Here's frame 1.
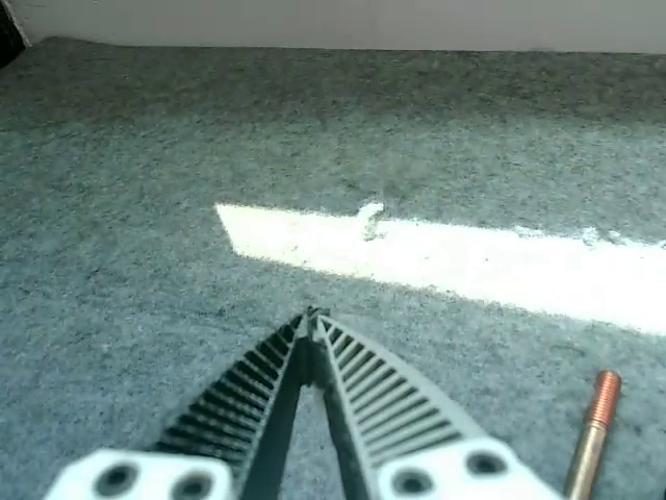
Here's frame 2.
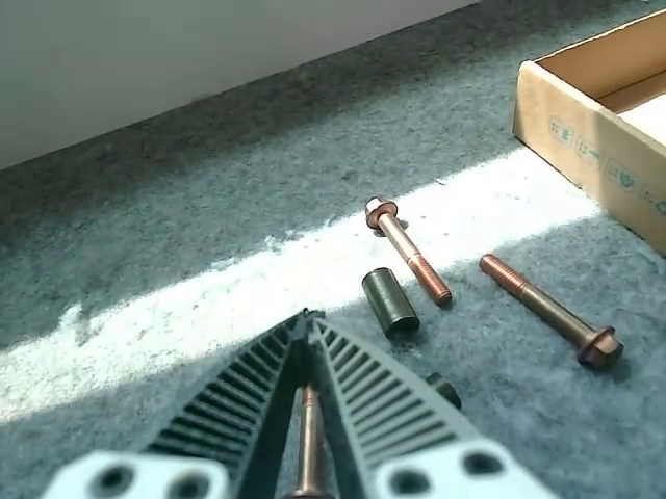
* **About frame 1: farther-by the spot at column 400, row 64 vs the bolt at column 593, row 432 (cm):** 21.3
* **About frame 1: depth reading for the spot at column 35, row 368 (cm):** 23.4
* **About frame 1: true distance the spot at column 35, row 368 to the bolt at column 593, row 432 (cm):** 25.3
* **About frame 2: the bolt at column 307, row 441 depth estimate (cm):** 19.2
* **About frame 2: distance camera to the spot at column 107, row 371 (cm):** 24.4
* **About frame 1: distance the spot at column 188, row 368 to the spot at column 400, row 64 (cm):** 29.7
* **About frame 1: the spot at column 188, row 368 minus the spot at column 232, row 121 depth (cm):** -13.7
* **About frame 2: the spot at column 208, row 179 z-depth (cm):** 33.9
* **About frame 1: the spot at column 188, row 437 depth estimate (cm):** 8.4
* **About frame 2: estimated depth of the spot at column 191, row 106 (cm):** 41.6
